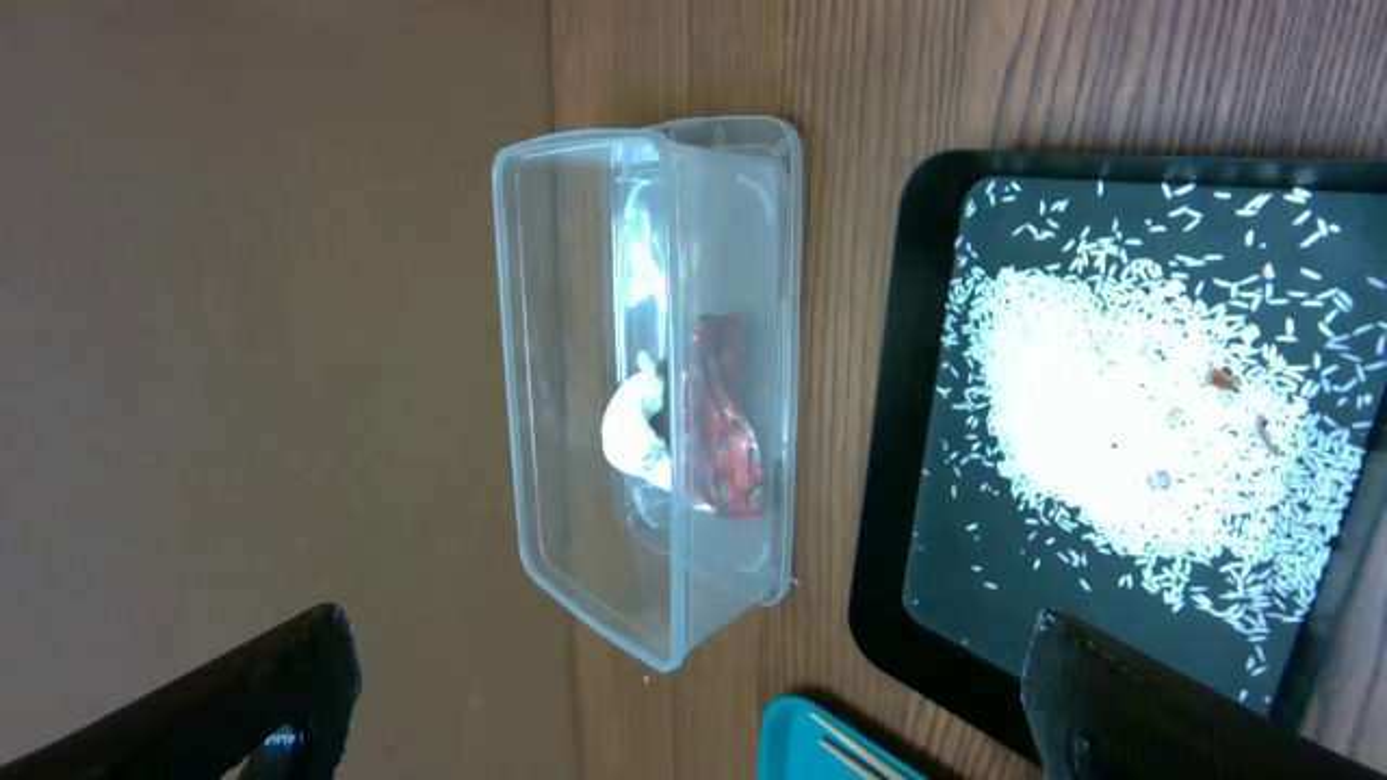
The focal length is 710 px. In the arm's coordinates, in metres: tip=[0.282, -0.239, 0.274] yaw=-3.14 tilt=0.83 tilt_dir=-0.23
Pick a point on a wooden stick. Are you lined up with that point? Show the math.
Wooden stick: pixel (826, 744)
Where the gripper would land if lowered straight down: (1200, 355)
Error right in the picture ≈ -0.167 m
Error up in the picture ≈ -0.299 m
Picture right, in the arm's axes = (cos(yaw), sin(yaw)) = (cos(-3.14), sin(-3.14)) = (-1.000, -0.002)
Picture up, in the arm's axes = (-sin(yaw), cos(yaw)) = (0.002, -1.000)
Move = error right × picture right + error up × picture up = -0.167 × (-1.000, -0.002) + (-0.299) × (0.002, -1.000) = (0.166, 0.299) m
New position = tip + move = (0.282, -0.239) + (0.166, 0.299) = (0.448, 0.060) m
Length of the move = √(0.166² + 0.299²) = 0.342 m
Lined up (within 0.02 m)? 0.342 ≥ 0.02, so no
